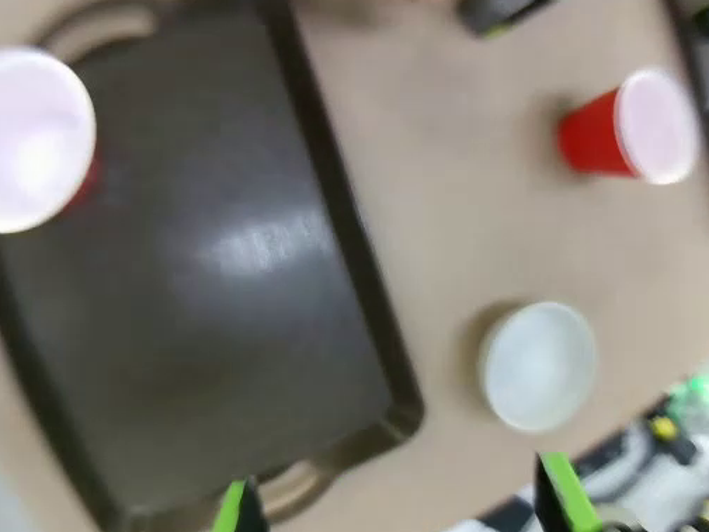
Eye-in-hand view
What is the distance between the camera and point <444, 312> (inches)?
16.8
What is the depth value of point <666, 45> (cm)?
48.5
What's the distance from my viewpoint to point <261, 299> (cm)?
37.9
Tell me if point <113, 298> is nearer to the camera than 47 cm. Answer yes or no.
yes
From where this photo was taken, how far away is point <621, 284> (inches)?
19.1
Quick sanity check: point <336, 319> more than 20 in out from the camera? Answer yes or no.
no
